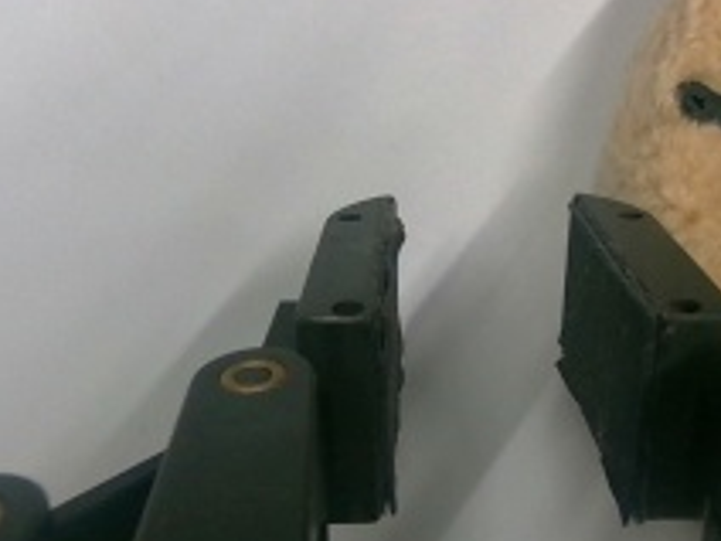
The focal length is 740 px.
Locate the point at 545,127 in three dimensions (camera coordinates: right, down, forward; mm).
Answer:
(35, -27, 136)

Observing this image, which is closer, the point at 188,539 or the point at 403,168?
the point at 188,539

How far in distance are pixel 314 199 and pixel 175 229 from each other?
24mm

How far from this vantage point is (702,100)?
125 millimetres

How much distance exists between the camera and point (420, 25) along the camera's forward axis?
0.140m

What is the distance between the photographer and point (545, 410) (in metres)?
0.121

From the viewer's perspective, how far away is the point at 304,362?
0.263ft

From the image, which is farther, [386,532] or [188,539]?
[386,532]

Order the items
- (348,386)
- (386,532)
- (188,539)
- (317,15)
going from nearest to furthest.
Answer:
(188,539), (348,386), (386,532), (317,15)

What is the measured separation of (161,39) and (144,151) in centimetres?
2.2

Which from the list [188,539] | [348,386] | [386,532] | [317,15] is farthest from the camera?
[317,15]

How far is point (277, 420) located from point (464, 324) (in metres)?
0.059

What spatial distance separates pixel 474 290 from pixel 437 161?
25mm

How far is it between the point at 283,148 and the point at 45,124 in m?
0.040

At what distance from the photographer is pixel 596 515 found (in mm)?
116

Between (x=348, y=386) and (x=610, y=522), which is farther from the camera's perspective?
(x=610, y=522)

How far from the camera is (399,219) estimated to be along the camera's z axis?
0.419 ft

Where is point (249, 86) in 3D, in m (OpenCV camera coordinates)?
(-0.019, -0.033, 0.136)

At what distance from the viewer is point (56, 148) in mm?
131

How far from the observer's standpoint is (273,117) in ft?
0.441

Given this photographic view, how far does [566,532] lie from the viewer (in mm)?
115

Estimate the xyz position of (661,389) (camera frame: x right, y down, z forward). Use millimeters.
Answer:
(33, 13, 76)

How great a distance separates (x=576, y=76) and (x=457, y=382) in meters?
0.064
